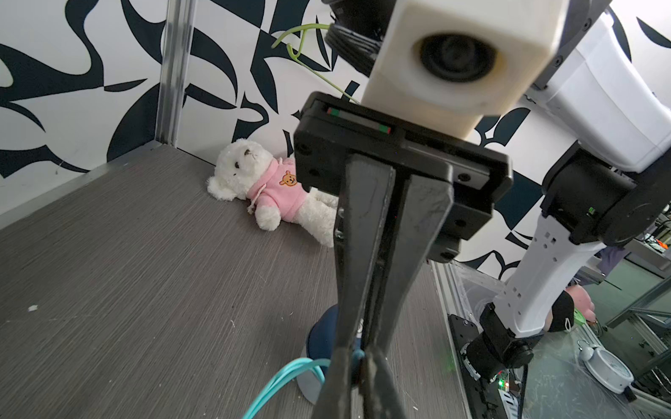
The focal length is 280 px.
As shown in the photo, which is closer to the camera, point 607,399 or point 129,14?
point 129,14

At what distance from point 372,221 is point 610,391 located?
959 mm

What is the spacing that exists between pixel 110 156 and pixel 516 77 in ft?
2.384

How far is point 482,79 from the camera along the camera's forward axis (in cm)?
6.7

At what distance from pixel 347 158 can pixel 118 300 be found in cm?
41.1

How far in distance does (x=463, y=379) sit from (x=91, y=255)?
62.6 cm

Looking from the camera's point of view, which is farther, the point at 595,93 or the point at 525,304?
the point at 525,304

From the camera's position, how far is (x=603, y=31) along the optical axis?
19.9 centimetres

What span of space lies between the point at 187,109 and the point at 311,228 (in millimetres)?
418

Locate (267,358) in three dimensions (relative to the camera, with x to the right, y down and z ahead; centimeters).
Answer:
(-9.2, 19.4, 40.4)

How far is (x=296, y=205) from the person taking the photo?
0.607 metres

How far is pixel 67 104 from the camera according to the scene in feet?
1.531

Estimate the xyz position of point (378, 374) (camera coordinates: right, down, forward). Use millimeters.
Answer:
(12, 43, 79)

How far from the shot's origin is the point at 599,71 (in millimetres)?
212

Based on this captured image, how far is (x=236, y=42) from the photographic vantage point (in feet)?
2.037

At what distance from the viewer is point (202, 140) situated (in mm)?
734

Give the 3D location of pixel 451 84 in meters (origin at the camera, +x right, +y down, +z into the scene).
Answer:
(0.031, -0.031, 0.072)

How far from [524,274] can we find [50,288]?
0.628 meters

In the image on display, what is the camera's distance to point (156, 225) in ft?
1.639

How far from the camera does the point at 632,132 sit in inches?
9.68

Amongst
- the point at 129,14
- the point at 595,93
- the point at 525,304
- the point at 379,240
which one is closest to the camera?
the point at 379,240

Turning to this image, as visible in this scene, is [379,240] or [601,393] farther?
[601,393]

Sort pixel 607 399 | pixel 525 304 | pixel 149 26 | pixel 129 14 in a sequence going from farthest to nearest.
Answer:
pixel 607 399
pixel 149 26
pixel 129 14
pixel 525 304
